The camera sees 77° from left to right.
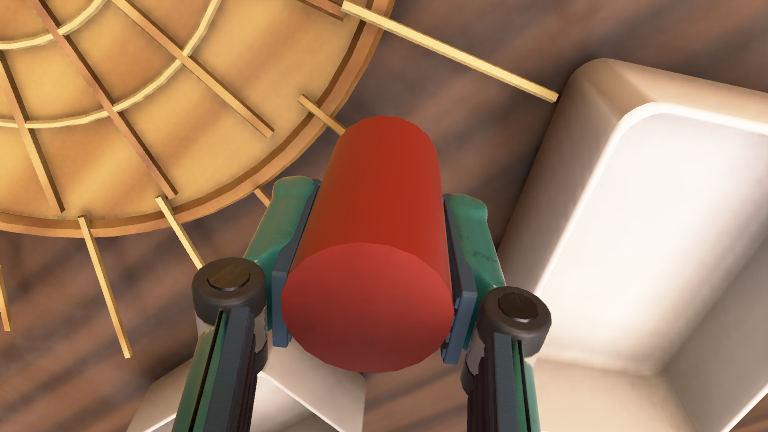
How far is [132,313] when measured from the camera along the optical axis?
0.298m

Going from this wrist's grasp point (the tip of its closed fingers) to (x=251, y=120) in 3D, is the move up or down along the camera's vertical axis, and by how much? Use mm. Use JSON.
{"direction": "up", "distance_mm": 50}

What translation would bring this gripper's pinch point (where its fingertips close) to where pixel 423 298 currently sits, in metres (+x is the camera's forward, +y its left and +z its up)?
(-0.039, -0.010, -0.008)

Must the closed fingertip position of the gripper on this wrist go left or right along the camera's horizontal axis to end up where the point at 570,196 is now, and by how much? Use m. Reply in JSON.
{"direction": "right", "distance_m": 0.073}

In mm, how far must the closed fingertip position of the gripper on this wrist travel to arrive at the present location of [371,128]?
35

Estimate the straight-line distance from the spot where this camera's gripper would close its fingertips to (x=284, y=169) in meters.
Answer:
0.119

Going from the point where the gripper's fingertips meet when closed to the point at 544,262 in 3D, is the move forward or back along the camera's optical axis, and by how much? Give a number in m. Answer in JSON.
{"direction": "forward", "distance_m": 0.059}

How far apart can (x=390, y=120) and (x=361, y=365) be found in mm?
74

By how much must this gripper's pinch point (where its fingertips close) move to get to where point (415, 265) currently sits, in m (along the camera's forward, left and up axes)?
(-0.044, -0.008, -0.001)

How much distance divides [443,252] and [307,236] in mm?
30

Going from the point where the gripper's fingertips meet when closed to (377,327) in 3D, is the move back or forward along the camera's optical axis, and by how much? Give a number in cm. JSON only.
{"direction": "back", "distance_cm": 3.5}

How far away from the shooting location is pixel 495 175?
0.238m

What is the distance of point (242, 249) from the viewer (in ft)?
0.880

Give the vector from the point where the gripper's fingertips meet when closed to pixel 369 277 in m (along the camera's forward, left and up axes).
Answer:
(-0.041, 0.001, -0.003)

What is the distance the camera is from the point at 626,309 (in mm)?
277

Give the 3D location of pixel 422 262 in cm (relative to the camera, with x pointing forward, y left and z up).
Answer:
(9.2, -0.7, -0.9)

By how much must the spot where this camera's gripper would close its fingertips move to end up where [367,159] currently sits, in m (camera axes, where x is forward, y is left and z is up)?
(-0.013, 0.002, 0.023)

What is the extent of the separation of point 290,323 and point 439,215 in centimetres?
4.3

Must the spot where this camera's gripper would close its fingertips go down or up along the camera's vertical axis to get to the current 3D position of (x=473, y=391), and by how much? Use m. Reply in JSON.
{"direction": "down", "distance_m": 0.029}

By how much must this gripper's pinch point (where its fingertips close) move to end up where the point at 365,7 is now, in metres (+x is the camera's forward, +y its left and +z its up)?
(0.048, 0.005, 0.089)
